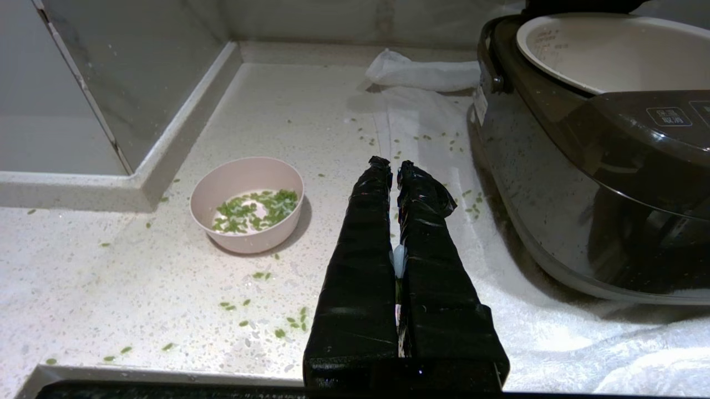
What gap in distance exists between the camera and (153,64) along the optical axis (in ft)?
1.428

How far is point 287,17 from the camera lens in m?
0.672

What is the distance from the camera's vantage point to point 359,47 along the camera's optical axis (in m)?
0.704

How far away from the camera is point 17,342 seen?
0.312 meters

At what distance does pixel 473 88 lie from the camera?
0.639m

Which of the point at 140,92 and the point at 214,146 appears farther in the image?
the point at 214,146

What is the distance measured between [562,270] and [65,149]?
0.503 m

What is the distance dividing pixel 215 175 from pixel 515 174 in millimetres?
321

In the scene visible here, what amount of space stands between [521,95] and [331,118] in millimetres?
318

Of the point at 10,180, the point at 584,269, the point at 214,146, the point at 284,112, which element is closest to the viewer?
the point at 584,269

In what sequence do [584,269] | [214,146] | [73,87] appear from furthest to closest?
[214,146] → [73,87] → [584,269]

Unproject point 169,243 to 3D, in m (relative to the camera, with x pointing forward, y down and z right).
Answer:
(0.392, 0.039, -0.207)

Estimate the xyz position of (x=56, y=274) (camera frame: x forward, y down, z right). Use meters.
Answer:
(0.360, 0.067, -0.304)

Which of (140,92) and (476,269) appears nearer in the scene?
(476,269)

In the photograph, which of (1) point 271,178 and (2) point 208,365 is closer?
(2) point 208,365

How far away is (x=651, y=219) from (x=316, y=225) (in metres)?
0.301

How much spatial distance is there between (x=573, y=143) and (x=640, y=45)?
0.995 feet

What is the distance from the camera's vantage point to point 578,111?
25.7 centimetres

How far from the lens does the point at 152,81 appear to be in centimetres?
43.4

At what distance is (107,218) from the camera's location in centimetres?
41.4

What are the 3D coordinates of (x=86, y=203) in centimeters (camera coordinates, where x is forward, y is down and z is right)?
(41.3, -0.6, -31.5)

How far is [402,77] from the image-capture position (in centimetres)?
62.6

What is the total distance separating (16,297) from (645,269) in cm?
54.5
